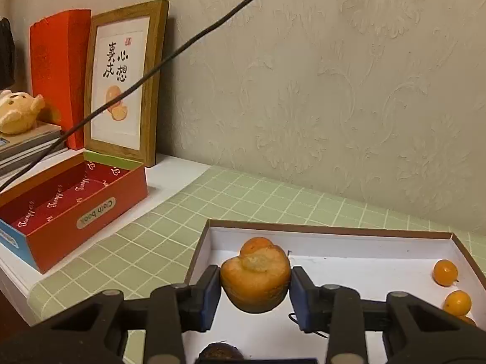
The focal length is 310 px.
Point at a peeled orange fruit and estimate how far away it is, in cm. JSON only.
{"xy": [255, 279], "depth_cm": 14.1}
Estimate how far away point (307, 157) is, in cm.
55.9
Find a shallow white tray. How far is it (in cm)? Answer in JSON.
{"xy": [327, 245], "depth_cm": 38.1}
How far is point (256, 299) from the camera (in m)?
0.14
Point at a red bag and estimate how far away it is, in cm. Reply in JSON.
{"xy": [58, 74], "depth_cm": 63.3}
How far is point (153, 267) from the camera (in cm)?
35.9
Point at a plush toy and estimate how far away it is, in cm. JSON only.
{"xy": [11, 111], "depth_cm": 57.7}
